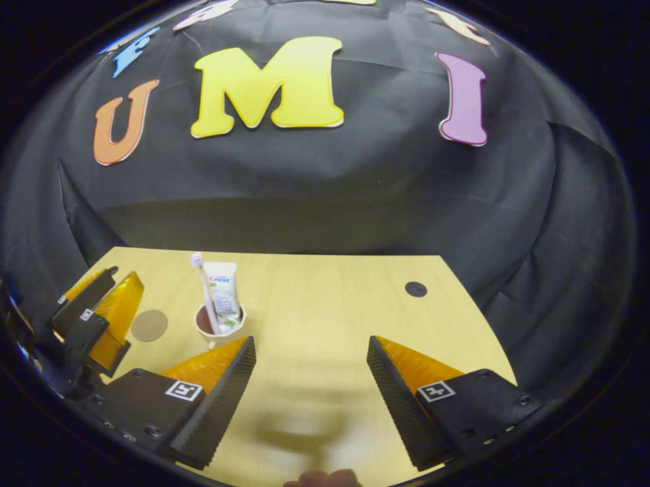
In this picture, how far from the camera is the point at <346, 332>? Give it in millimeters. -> Depth: 332 mm.
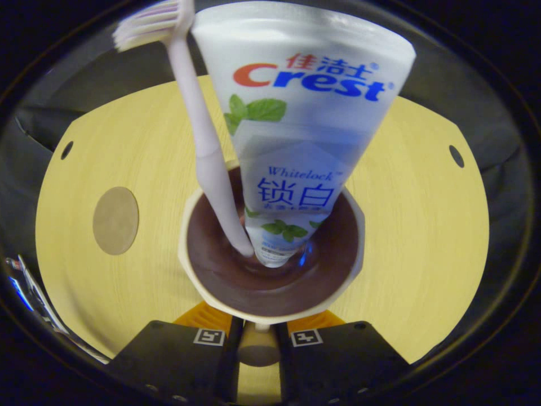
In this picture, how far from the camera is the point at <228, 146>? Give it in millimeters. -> Depth: 199 mm.
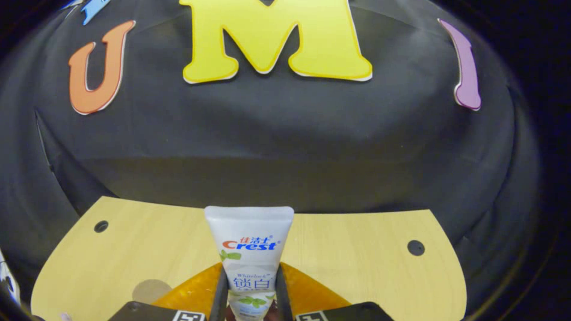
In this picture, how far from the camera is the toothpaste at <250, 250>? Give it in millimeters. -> Depth: 95 mm.
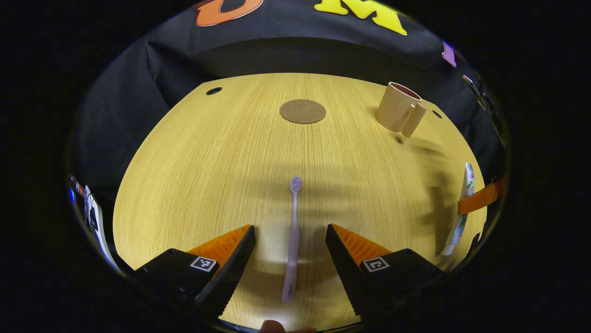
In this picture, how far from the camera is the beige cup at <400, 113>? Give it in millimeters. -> Depth: 174 mm.
